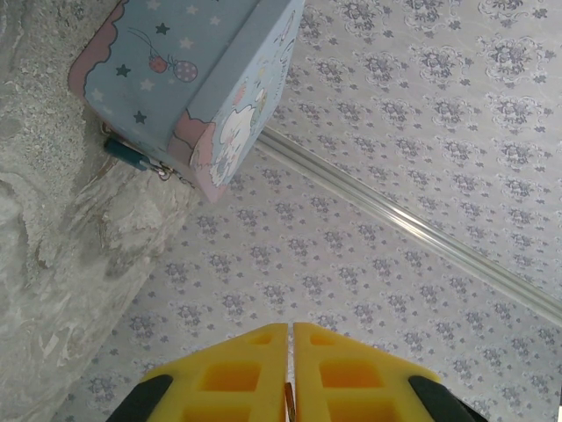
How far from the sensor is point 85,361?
509 millimetres

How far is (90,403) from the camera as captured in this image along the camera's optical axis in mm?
582

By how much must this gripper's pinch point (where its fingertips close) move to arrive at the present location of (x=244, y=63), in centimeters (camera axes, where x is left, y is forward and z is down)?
(2.2, 8.5, -11.2)

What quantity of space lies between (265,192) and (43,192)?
59.3cm

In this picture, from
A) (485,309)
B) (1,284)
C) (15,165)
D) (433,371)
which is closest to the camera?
(15,165)

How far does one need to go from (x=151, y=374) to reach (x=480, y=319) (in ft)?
3.05

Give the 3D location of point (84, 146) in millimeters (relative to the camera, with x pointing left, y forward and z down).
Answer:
(128, 218, -41)

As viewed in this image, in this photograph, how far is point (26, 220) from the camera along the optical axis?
20.3cm

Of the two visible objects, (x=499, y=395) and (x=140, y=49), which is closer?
(x=140, y=49)

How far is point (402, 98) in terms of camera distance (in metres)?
0.56

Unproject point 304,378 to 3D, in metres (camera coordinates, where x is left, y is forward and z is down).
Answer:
(-0.003, 0.062, 0.030)

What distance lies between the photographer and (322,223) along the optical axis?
2.615ft

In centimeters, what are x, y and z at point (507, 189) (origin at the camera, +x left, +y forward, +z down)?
(-40.6, 62.3, -4.0)

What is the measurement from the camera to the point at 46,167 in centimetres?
19.4

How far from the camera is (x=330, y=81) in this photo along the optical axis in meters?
0.60

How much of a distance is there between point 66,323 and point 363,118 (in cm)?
55.0

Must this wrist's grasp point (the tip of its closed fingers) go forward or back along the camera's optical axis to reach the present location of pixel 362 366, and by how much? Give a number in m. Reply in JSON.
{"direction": "back", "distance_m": 0.024}

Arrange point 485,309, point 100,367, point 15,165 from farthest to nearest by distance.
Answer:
point 485,309, point 100,367, point 15,165

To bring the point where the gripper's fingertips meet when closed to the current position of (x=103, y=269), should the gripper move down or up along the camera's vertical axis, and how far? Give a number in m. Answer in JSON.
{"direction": "down", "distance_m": 0.027}

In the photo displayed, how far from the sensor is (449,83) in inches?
19.78

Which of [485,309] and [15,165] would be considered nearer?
[15,165]

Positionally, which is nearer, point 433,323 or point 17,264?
point 17,264

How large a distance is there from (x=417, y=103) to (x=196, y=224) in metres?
0.48

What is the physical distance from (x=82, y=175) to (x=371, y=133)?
1.768 ft

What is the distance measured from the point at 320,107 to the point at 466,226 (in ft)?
1.40

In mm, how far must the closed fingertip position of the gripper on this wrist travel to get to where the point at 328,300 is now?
677

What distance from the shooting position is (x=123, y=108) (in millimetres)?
173
